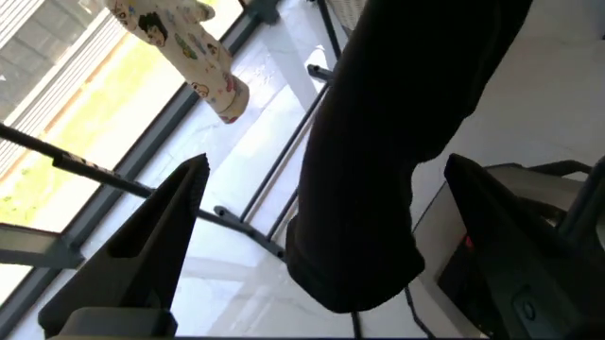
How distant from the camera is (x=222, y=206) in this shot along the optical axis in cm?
131.1

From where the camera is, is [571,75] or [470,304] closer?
[470,304]

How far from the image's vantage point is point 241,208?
4.216 ft

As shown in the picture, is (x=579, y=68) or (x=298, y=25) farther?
(x=298, y=25)

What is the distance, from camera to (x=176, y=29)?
0.589 metres

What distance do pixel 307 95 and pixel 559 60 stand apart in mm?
930

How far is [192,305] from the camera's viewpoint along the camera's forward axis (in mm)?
1188

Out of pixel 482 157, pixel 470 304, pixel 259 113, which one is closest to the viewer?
pixel 470 304

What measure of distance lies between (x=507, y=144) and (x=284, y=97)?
895 millimetres

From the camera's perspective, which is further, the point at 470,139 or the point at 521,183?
the point at 470,139

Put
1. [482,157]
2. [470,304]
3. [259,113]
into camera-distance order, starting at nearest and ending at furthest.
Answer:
1. [470,304]
2. [482,157]
3. [259,113]

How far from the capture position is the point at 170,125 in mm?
1484

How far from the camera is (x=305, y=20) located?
5.019 ft

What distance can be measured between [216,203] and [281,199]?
305mm

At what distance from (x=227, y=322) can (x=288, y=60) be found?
3.801 ft

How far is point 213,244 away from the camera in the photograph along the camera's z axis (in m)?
1.247

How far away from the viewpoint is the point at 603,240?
0.890 feet

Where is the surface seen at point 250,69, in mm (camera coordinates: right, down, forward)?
(-242, -507, 1534)

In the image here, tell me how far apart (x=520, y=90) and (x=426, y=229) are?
0.690 meters

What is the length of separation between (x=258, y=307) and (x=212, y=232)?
35.9cm

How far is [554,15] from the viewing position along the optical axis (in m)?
1.136

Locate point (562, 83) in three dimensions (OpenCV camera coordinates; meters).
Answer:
(0.905, -0.301, 1.048)

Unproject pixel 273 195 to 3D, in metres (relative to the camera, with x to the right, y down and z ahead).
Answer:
(-0.105, 0.098, 1.254)
